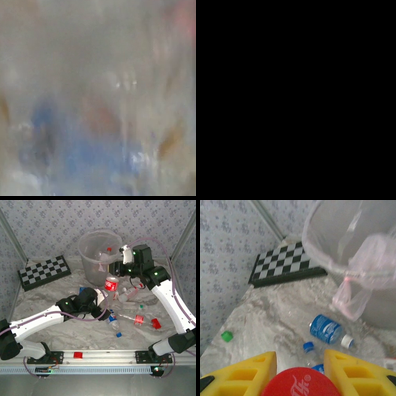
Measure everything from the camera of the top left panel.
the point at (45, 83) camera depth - 29 cm.
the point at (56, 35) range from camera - 31 cm.
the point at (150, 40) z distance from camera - 33 cm.
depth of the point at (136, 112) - 30 cm.
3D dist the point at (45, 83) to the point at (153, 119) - 11 cm.
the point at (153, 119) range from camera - 31 cm.
